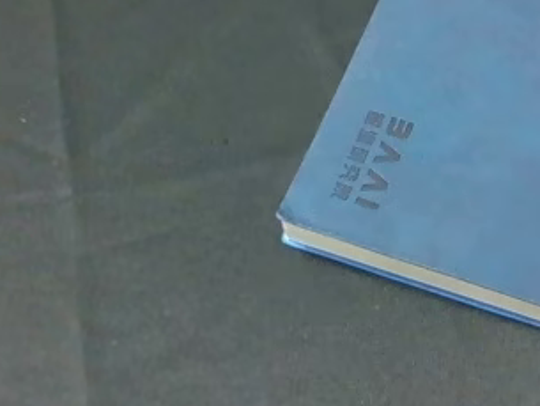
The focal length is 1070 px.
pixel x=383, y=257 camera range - 37 centimetres
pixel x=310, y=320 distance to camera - 38 centimetres
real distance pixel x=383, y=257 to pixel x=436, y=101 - 7 centimetres
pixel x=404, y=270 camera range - 37 centimetres
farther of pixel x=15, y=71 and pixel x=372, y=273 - pixel x=15, y=71
